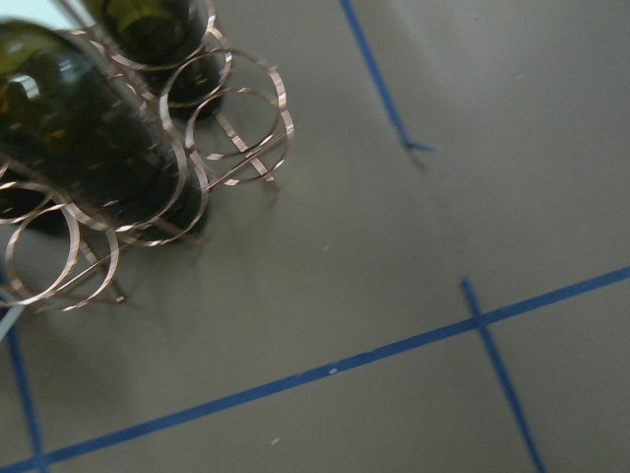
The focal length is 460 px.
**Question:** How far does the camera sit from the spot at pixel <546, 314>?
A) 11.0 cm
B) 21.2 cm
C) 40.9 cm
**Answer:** C) 40.9 cm

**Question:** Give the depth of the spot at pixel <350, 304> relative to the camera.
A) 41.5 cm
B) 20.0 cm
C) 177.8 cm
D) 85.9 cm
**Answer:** A) 41.5 cm

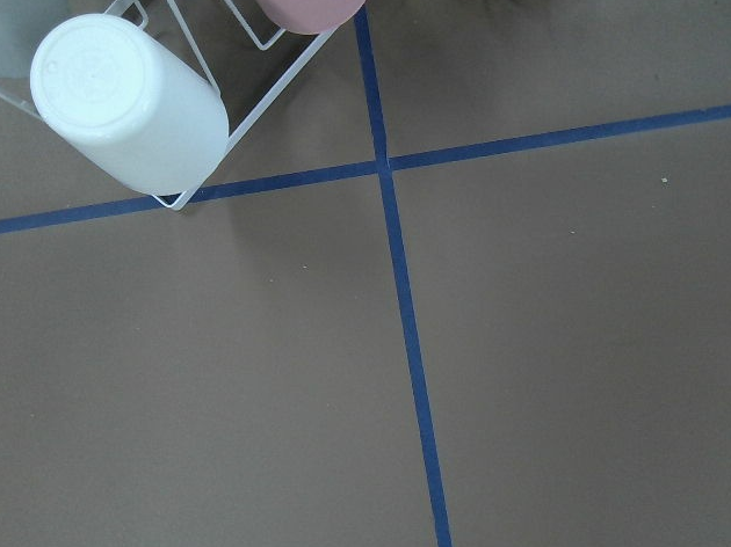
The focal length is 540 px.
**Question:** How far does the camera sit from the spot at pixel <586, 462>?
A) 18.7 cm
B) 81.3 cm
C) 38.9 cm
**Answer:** C) 38.9 cm

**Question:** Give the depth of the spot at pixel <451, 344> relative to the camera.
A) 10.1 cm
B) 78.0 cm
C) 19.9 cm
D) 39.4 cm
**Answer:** D) 39.4 cm

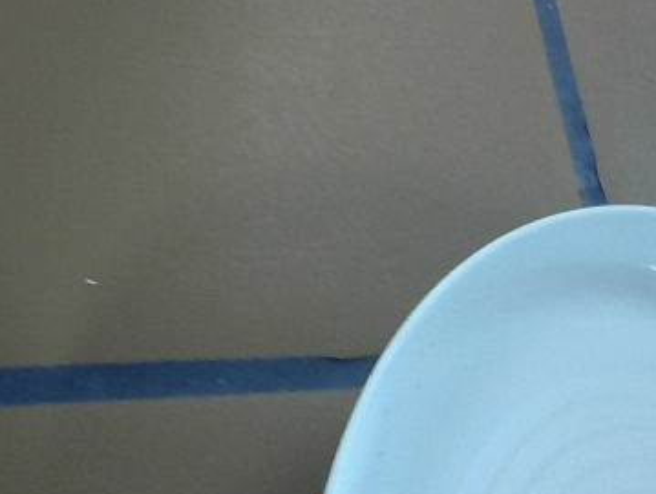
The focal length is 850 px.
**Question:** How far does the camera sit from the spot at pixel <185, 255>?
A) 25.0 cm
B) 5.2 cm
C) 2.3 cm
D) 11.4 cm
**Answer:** A) 25.0 cm

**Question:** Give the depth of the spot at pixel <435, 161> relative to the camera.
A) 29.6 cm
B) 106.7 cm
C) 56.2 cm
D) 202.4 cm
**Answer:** A) 29.6 cm

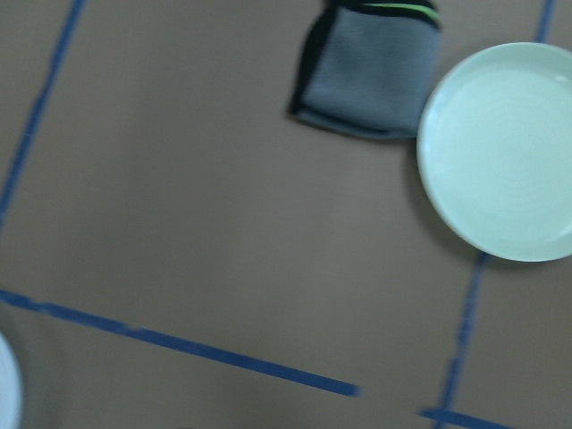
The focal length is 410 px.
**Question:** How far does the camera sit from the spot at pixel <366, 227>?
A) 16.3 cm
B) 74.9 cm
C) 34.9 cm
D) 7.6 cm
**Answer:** C) 34.9 cm

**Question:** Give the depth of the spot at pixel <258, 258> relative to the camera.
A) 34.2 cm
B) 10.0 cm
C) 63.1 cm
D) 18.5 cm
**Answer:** A) 34.2 cm

